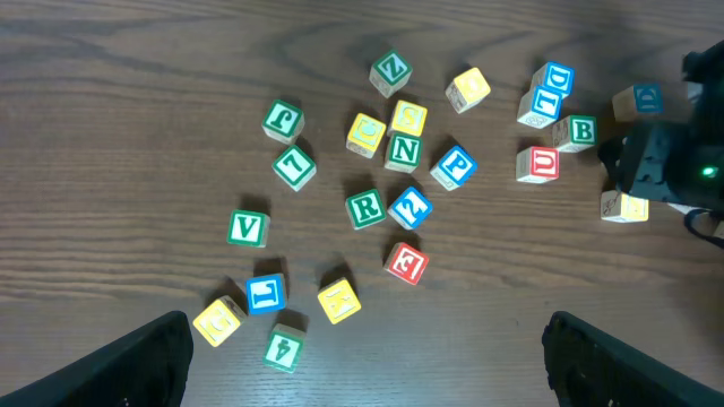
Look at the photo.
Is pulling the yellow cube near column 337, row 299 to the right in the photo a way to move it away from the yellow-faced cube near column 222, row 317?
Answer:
Yes
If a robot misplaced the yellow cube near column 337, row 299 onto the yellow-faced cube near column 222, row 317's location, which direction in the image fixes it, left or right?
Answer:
Right
